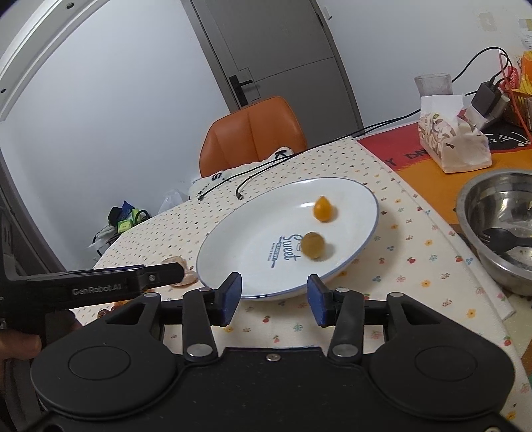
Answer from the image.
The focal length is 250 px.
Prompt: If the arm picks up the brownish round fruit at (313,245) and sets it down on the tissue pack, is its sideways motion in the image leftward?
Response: No.

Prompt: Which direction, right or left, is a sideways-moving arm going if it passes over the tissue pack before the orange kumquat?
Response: Left.

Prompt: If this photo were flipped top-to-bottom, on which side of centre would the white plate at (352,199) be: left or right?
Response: Right.

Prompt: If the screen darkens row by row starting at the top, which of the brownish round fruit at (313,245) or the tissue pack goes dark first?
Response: The tissue pack.

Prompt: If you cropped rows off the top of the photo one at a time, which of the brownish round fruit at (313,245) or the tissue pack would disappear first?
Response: The tissue pack.

